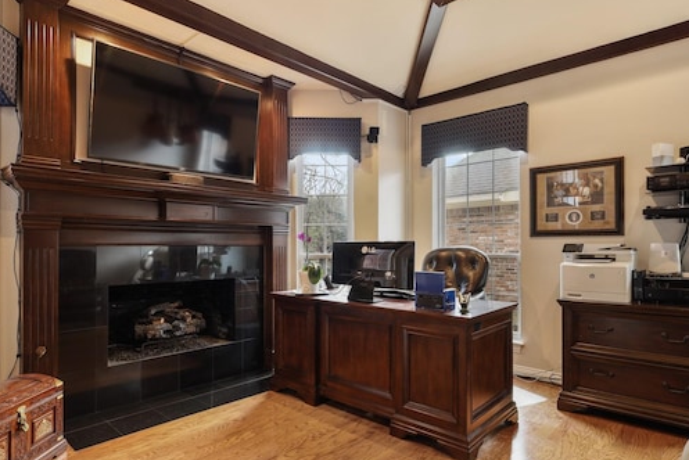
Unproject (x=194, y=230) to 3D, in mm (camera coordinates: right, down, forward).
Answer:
(-1249, 8, 3424)

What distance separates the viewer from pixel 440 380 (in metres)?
2.41

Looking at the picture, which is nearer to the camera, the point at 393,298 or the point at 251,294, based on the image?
the point at 393,298

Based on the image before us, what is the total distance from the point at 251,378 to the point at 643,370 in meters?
2.93

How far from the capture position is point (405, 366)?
8.38ft

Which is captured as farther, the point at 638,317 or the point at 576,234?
the point at 576,234

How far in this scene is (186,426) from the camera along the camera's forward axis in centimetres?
267

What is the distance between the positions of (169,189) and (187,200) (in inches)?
7.4

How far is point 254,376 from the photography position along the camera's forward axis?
3693 millimetres

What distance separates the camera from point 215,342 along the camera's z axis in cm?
365

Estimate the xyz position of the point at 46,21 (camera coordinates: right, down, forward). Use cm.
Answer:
(-191, -133, 264)

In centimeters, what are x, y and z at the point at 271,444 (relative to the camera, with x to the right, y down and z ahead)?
(-44, 128, 244)

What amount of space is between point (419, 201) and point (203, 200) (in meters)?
2.32

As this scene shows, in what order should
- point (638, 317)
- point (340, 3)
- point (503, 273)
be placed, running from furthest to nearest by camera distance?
point (503, 273), point (340, 3), point (638, 317)

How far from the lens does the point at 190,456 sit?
2.28 m

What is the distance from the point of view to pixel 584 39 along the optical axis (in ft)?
11.4

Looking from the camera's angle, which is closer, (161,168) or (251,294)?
(161,168)

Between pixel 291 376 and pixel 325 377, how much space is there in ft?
1.11

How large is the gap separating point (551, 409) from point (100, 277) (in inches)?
132

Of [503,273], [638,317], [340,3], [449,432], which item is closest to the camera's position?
[449,432]

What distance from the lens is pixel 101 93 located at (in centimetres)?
281

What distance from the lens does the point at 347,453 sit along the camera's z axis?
2339mm

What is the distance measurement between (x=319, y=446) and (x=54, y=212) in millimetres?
2194
